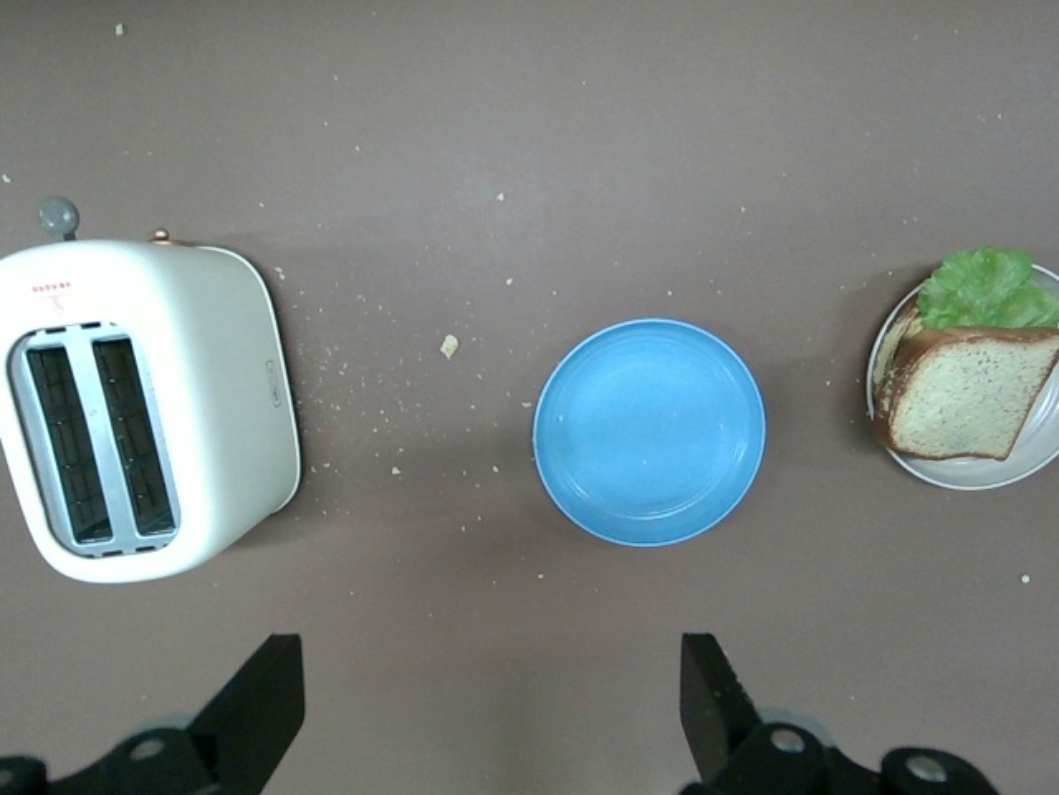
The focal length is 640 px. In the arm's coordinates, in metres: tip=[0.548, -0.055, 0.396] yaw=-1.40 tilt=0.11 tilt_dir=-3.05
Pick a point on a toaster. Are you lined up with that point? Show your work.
Toaster: pixel (149, 431)
Where the gripper would land: (526, 386)
Offset right in the picture ≈ -0.254 m
Offset up in the picture ≈ -0.003 m
Picture right, in the arm's axes = (cos(yaw), sin(yaw)) = (cos(-1.40), sin(-1.40)) = (0.170, -0.985)
Picture up, in the arm's axes = (-sin(yaw), cos(yaw)) = (0.985, 0.170)
Move = offset right × picture right + offset up × picture up = -0.254 × (0.170, -0.985) + (-0.003) × (0.985, 0.170) = (-0.046, 0.250) m
Goal = tip + move = (0.548, -0.055) + (-0.046, 0.250) = (0.502, 0.195) m
Length of the move = √((-0.046)² + 0.250²) = 0.254 m
Lined up (within 0.02 m)? 0.254 ≥ 0.02, so no
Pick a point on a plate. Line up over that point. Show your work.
Plate: pixel (649, 423)
Where the gripper would land: (526, 386)
Offset right in the picture ≈ 0.107 m
Offset up in the picture ≈ -0.035 m
Picture right, in the arm's axes = (cos(yaw), sin(yaw)) = (cos(-1.40), sin(-1.40)) = (0.170, -0.985)
Picture up, in the arm's axes = (-sin(yaw), cos(yaw)) = (0.985, 0.170)
Move = offset right × picture right + offset up × picture up = 0.107 × (0.170, -0.985) + (-0.035) × (0.985, 0.170) = (-0.016, -0.111) m
Goal = tip + move = (0.548, -0.055) + (-0.016, -0.111) = (0.532, -0.166) m
Length of the move = √((-0.016)² + (-0.111)²) = 0.112 m
Lined up before moving (within 0.02 m)? 0.112 ≥ 0.02, so no
